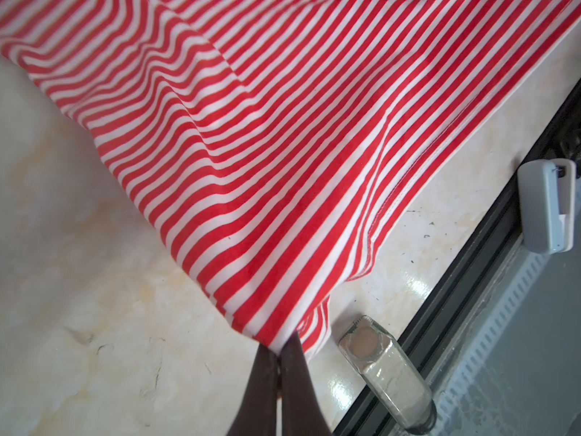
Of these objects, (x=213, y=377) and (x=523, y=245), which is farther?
(x=523, y=245)

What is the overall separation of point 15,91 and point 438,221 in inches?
14.76

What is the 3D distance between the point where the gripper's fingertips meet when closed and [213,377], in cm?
15.0

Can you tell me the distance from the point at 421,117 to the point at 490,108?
0.055 m

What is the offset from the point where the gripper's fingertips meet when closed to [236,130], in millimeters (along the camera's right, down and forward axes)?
(-30, -104, 67)

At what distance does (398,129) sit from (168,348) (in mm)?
238

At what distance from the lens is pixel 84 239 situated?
16.2 centimetres

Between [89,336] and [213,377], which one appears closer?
[89,336]

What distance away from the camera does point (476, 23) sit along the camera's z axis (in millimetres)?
198

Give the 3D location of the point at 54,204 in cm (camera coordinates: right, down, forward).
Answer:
(-16.1, -0.8, 15.4)

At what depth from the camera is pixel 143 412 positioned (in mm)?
190

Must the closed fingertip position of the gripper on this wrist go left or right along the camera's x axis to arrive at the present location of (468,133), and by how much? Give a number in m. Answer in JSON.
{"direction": "right", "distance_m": 0.141}

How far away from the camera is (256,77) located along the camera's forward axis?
0.170m

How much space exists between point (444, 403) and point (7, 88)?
0.494 meters

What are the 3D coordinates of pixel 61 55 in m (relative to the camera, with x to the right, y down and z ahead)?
(-0.142, -0.094, 0.138)

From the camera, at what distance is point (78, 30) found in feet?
0.454

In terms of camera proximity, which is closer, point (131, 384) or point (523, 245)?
point (131, 384)

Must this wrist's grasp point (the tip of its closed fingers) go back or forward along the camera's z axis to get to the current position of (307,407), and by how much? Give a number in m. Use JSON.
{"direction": "back", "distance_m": 0.034}

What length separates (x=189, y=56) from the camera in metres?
0.151

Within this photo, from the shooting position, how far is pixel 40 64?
0.443ft

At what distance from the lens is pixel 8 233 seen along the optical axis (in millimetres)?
146

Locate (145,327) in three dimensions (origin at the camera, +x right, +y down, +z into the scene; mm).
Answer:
(-113, 79, 183)

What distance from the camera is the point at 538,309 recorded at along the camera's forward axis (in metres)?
0.363

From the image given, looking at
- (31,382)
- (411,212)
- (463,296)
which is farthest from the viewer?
(463,296)

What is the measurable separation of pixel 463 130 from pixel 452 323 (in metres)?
0.223

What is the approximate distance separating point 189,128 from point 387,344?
22.6 centimetres

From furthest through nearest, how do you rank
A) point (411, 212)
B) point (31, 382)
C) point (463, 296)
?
point (463, 296) > point (411, 212) > point (31, 382)
